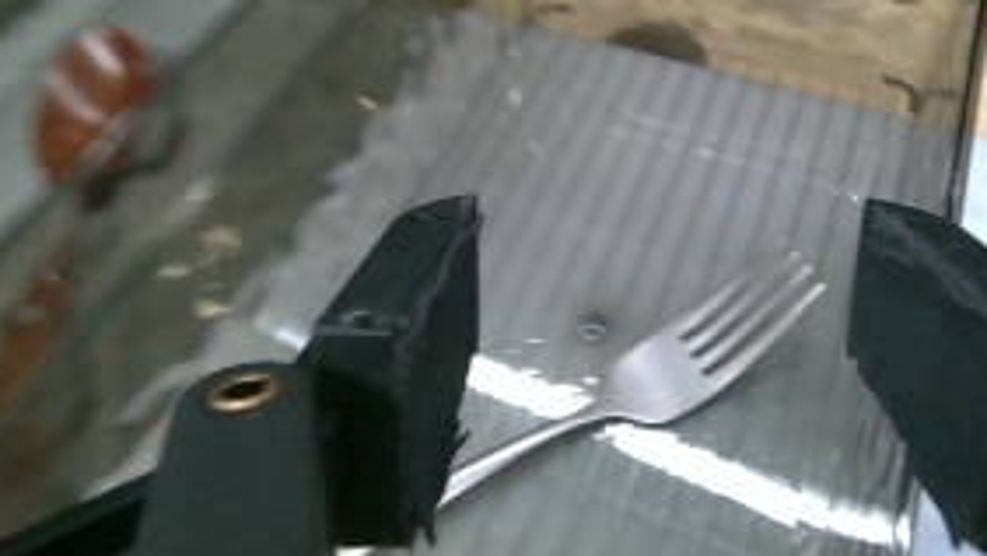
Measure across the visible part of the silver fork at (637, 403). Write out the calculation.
Physical span ≈ 1.9 cm
Edges: (613, 368), (653, 426)
Span in pixels = √((653 - 613)² + (426 - 368)²) = 70 px
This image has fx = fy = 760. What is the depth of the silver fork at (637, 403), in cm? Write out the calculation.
Distance = focal length × physical span / span in pixels = 760 × 1.9 / 70 = 20.6 cm
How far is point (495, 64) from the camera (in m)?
0.283
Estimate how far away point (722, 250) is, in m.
0.232
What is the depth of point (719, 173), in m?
0.250
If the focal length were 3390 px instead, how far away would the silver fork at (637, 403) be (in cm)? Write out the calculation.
Distance = focal length × physical span / span in pixels = 3390 × 1.9 / 70 = 92.0 cm
